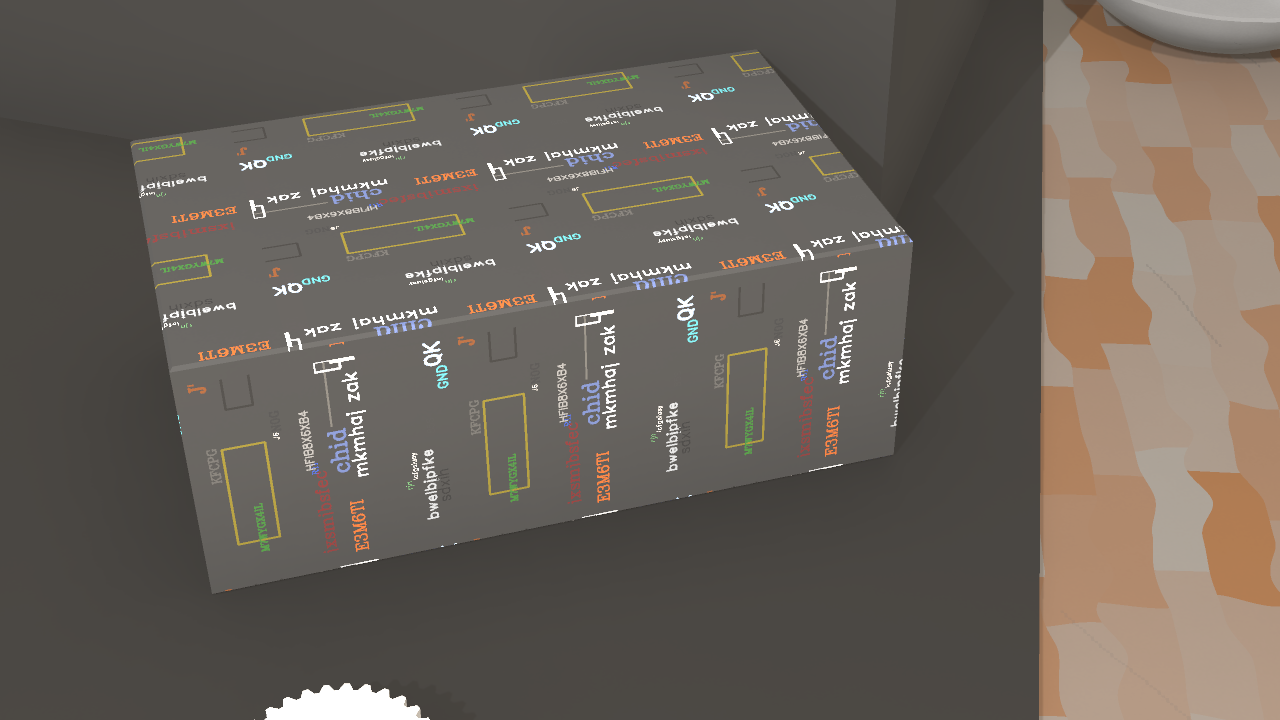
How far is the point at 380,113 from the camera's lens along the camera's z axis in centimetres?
46.6

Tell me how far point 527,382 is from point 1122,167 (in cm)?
24.8

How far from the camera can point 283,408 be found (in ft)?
1.282

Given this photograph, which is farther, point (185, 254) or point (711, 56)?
point (711, 56)

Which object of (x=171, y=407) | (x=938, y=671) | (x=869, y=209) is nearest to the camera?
(x=938, y=671)

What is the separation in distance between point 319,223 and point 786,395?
11.5 cm

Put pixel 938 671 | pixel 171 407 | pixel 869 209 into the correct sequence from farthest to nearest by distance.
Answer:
pixel 171 407, pixel 869 209, pixel 938 671

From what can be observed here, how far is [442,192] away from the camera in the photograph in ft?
1.423

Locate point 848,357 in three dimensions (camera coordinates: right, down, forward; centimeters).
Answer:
(4.8, -0.1, 43.0)

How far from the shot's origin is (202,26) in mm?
552

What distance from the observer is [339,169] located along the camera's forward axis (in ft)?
1.453

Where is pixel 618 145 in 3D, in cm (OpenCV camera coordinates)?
(-0.5, -5.2, 45.1)

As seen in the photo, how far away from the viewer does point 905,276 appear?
0.421 metres

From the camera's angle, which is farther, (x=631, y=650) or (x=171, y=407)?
(x=171, y=407)

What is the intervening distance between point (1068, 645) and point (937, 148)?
21.7cm

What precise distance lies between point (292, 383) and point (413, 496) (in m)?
0.043

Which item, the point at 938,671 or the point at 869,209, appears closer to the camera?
the point at 938,671

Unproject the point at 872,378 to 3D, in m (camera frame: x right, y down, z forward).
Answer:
(0.055, 0.004, 0.436)

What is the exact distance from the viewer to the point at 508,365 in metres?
0.402

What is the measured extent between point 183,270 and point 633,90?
130mm

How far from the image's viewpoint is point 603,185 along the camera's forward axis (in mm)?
436

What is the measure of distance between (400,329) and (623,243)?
0.057 m

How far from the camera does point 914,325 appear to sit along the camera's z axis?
19.61 inches
